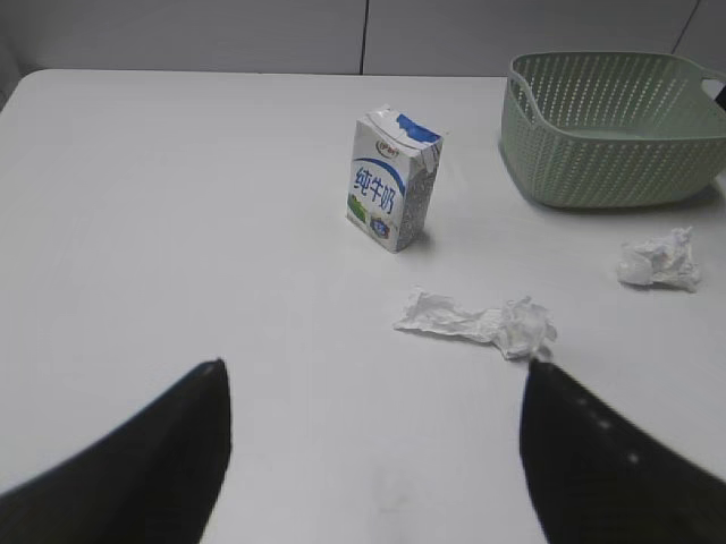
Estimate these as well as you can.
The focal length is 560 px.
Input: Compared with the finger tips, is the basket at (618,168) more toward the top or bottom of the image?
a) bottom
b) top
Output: b
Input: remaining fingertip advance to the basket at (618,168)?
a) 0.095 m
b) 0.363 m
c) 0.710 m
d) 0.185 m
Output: b
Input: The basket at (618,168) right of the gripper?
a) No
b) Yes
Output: b
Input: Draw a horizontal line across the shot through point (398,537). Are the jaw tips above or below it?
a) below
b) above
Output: b
